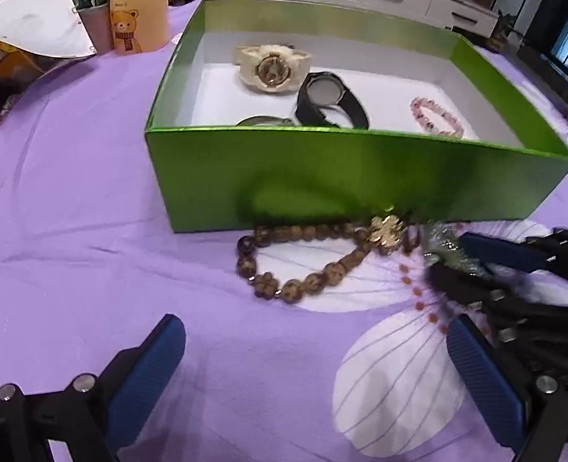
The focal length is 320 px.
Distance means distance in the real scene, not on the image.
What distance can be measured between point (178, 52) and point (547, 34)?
330.4 centimetres

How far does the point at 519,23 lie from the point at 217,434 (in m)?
3.162

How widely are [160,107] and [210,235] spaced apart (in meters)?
0.077

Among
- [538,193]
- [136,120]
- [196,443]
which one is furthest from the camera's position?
[136,120]

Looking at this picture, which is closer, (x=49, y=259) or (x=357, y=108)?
(x=49, y=259)

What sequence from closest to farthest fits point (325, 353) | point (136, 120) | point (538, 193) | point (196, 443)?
point (196, 443)
point (325, 353)
point (538, 193)
point (136, 120)

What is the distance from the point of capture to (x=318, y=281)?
16.5 centimetres

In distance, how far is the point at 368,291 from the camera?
0.171 m

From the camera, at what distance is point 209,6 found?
9.25 inches

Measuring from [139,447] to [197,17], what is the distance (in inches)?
11.24

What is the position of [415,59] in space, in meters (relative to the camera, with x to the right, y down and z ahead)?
(0.141, -0.190, 0.296)

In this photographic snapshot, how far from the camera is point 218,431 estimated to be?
0.123 m

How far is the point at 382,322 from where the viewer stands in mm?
161

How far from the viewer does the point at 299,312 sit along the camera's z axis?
16.1 cm

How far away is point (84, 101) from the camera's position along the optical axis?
24.4 cm

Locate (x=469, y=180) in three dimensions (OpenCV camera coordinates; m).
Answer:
(0.110, -0.030, 0.166)

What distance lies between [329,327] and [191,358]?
0.071 metres

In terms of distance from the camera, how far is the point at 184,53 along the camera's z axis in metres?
0.183

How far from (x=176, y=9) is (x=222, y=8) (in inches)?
8.68

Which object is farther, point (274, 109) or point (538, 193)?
point (274, 109)

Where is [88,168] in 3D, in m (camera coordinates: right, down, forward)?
(-0.143, -0.044, 0.199)

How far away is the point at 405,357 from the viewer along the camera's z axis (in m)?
0.151

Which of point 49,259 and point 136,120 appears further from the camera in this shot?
point 136,120
